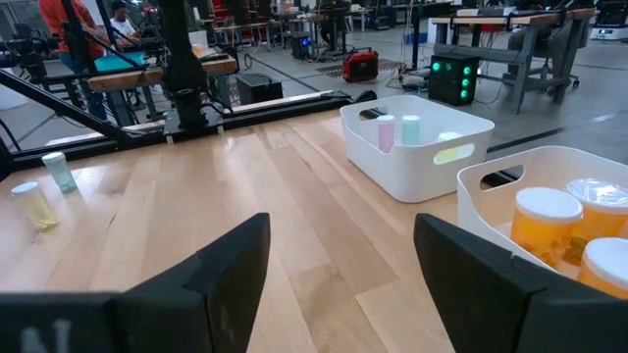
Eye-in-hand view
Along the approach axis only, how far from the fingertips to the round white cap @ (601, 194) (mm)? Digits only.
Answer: 146
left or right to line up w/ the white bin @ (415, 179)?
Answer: right
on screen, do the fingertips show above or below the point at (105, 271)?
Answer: above
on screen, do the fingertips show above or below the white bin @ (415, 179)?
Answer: below
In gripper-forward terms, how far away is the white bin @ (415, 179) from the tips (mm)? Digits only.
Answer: 258
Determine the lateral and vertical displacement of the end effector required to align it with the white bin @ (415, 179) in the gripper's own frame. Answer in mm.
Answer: 111 right, 80 down
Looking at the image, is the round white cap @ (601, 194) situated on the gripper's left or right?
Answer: right
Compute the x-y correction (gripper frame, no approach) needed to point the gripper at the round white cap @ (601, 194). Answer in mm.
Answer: 229 right, 50 down
